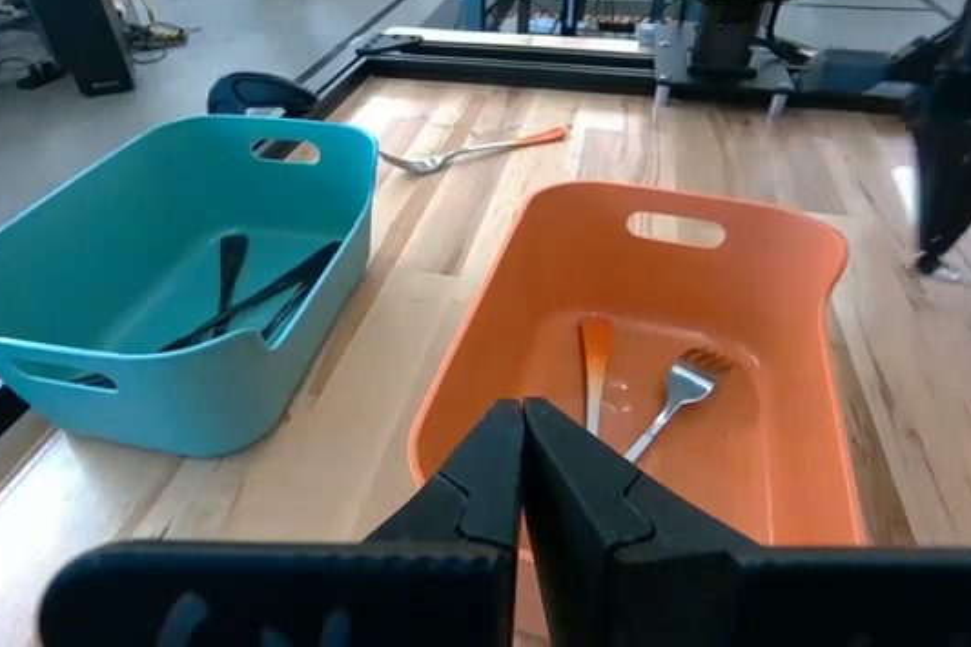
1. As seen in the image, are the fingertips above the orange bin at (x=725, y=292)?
no
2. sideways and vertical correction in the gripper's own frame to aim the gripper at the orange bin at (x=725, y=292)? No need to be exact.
12 centimeters to the right and 3 centimeters down
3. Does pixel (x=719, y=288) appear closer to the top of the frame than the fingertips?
yes
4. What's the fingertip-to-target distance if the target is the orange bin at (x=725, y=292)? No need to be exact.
about 23 centimeters
